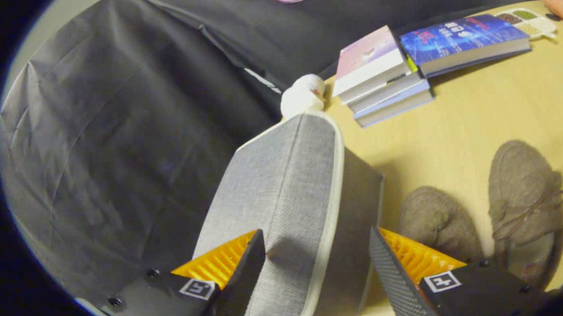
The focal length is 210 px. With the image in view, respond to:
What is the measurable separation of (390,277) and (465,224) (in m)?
0.150

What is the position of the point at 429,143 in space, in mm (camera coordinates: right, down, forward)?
(221, -24, 268)

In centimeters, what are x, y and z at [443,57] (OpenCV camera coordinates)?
(25.7, -19.2, 24.0)

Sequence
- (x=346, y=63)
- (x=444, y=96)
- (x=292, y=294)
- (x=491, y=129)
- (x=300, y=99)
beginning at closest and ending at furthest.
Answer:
(x=292, y=294) < (x=491, y=129) < (x=444, y=96) < (x=346, y=63) < (x=300, y=99)

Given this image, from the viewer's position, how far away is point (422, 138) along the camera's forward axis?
28.3 centimetres

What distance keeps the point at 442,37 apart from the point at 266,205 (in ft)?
1.486

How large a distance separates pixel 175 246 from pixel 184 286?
2.262ft

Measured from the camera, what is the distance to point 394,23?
19.94 inches

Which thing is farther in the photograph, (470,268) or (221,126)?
(221,126)

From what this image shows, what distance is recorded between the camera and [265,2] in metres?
0.583

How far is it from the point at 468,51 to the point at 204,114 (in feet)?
2.683

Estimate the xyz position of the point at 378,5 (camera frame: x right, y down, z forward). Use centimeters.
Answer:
(28.1, -56.1, 46.3)

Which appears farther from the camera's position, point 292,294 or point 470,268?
point 292,294

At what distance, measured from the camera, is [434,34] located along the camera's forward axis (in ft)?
0.928

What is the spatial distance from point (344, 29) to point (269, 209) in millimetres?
741

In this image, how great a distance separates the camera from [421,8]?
40.1 cm

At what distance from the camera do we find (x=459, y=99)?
247 millimetres

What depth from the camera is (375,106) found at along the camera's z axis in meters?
0.359

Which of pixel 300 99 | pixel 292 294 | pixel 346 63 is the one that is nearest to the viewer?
pixel 292 294

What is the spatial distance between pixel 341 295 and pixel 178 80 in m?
0.875

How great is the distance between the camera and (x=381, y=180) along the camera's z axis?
0.987ft

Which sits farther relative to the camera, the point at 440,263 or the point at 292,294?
the point at 292,294

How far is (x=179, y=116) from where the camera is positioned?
0.708 meters
